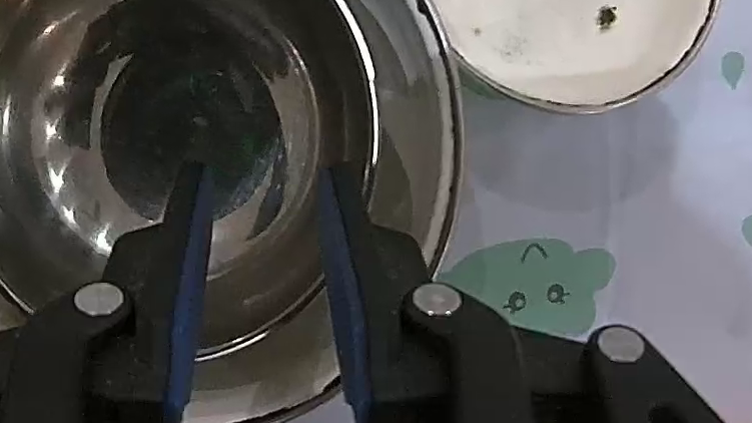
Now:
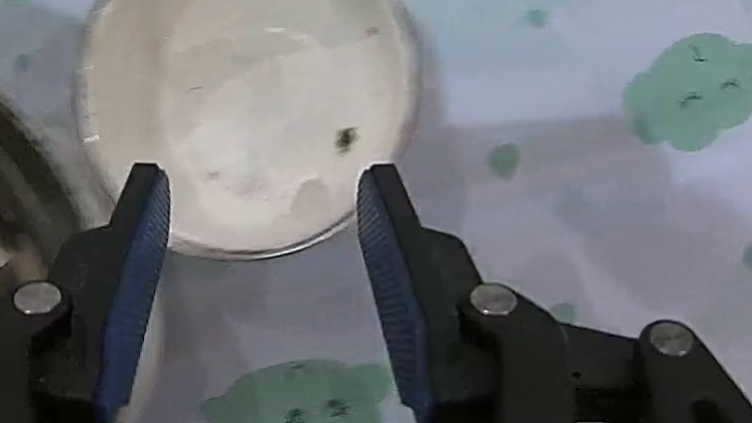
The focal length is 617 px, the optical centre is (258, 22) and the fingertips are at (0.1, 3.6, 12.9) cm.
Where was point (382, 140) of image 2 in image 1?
[655, 22]
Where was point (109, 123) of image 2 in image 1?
out of view
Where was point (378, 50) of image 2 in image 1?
out of view
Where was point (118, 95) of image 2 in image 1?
out of view
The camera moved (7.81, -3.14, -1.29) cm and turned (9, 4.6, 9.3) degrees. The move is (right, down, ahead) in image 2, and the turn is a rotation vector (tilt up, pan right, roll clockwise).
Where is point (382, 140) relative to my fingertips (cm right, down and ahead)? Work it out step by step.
Same point in image 1: (655, 22)
Lens distortion: too large to triangulate
Depth ≈ 20.4 cm
Right of the camera = (x − centre x) × depth / focal length = (382 − 258) × 20.4 / 617 = 4.1 cm
Down from the camera = (y − centre y) × depth / focal length = (140 − 22) × 20.4 / 617 = 3.9 cm
From the fingertips = (right, down, depth) − fingertips = (4.1, 3.9, 20.4) − (0.1, 3.6, 12.9) = (4.0, 0.3, 7.5) cm
Between the fingers? no
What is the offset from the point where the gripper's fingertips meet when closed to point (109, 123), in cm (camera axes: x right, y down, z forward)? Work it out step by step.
Same point in image 1: out of view, so can't triangulate
Depth ≈ 19.7 cm
Right of the camera ≈ -4.9 cm
Down from the camera ≈ 3.3 cm
From the fingertips = (right, down, depth) − fingertips = (-4.9, 3.3, 19.7) − (0.1, 3.6, 12.9) = (-5.0, -0.3, 6.8) cm
Between the fingers? no
